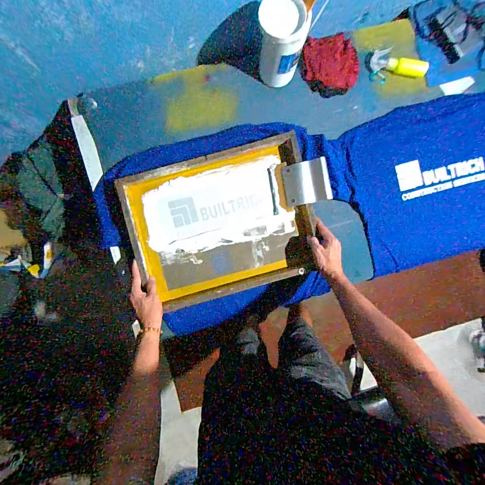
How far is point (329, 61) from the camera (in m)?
0.664
